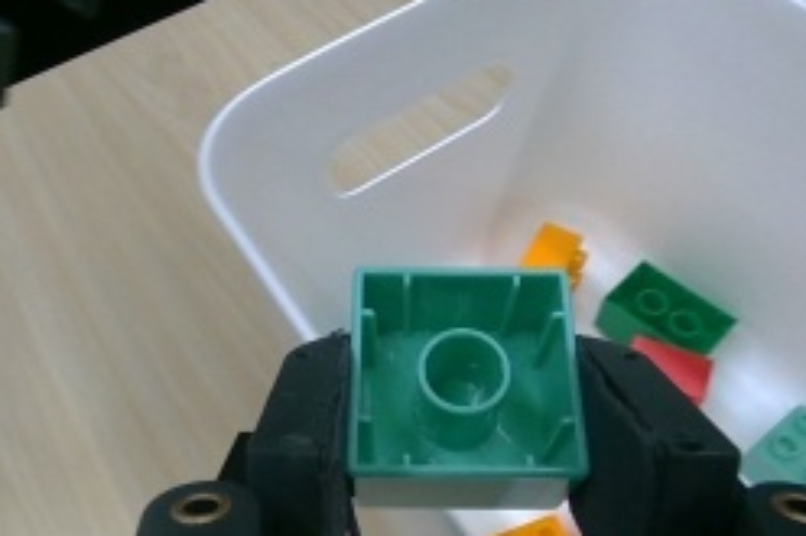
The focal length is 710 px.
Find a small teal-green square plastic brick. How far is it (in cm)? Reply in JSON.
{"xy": [498, 384], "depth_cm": 9.5}
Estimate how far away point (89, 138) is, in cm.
41.6
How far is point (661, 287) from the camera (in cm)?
30.5
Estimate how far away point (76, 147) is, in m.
0.412
